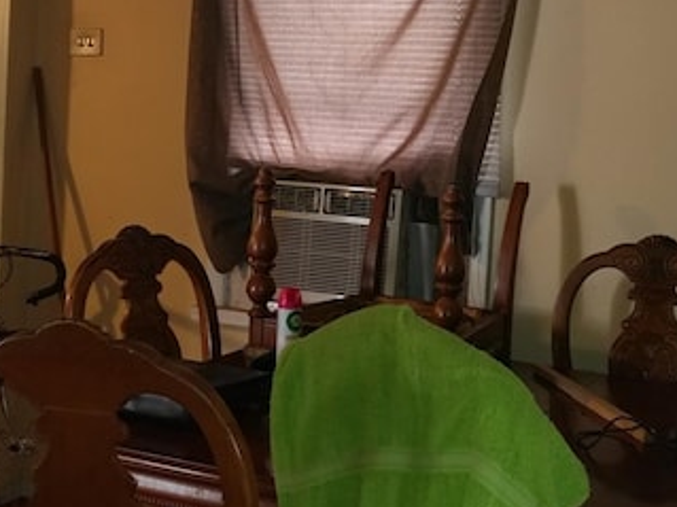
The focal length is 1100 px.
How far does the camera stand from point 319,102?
317cm

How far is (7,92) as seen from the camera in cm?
370

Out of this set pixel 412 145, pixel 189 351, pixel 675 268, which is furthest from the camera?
pixel 189 351

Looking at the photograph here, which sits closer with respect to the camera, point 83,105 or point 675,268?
point 675,268

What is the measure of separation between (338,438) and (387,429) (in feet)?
0.22

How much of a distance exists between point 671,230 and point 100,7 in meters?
1.99

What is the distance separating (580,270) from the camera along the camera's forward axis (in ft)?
8.40

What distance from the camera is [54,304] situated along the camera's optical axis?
153 inches

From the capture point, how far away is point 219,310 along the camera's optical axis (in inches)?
137

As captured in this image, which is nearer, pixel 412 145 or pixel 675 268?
pixel 675 268

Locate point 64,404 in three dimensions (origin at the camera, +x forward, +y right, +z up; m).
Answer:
(1.44, -0.34, -0.19)

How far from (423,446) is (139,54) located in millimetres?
2516

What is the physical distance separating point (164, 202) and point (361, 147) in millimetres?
787

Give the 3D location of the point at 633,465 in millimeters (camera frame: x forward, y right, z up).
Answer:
(1840, 499, -359)

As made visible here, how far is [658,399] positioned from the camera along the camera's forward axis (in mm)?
2318

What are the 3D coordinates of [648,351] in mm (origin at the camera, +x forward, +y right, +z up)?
(2524, 722, -228)

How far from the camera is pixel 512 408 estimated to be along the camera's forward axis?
126 centimetres

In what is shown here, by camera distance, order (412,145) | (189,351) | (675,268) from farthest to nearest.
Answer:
(189,351)
(412,145)
(675,268)

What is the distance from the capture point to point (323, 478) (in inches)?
54.9

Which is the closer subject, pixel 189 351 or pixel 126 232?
pixel 126 232

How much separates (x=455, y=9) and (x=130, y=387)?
182 cm

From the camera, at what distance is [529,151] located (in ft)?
9.55

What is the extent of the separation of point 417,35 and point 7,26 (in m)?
1.46
